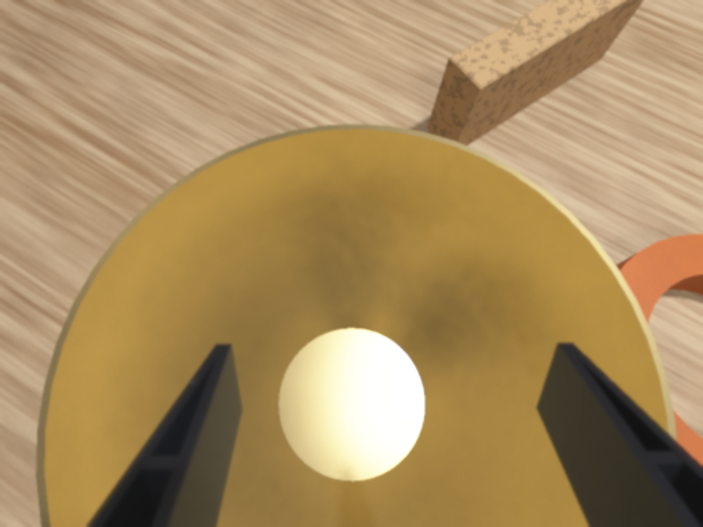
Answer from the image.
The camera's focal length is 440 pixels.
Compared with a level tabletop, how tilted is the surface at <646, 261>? approx. 0 deg
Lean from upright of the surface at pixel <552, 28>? approx. 90 deg
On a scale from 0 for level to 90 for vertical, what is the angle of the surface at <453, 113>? approx. 90 deg
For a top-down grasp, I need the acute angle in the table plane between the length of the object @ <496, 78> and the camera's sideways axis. approx. 36 deg
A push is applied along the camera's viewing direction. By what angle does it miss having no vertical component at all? approx. 69 deg
